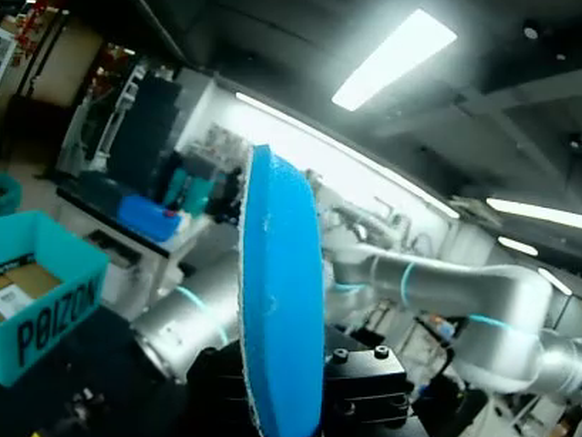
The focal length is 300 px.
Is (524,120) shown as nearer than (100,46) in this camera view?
Yes

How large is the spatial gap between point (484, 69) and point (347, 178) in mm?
2971

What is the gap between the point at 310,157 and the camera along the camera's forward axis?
472.2 cm

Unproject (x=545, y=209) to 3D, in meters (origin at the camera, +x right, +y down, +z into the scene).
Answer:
(3.369, -0.104, 2.929)

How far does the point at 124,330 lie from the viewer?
0.660 meters

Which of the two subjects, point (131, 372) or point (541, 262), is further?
point (541, 262)

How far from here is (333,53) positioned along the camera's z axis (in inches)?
121.67

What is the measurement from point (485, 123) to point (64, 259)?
3685mm

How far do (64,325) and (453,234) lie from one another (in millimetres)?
5733

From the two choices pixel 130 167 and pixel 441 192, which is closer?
pixel 130 167

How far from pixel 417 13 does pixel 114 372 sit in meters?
1.921

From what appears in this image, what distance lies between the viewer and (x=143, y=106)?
68.97 inches

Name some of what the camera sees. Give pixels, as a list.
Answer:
- insole [276, 323]

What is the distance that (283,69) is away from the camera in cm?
410.5

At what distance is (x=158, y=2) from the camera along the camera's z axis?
2867 millimetres

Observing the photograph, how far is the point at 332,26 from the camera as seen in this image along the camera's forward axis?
2.631 metres

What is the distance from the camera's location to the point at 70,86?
298.9 centimetres

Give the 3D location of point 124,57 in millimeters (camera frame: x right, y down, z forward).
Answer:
(-2452, -2345, 3456)
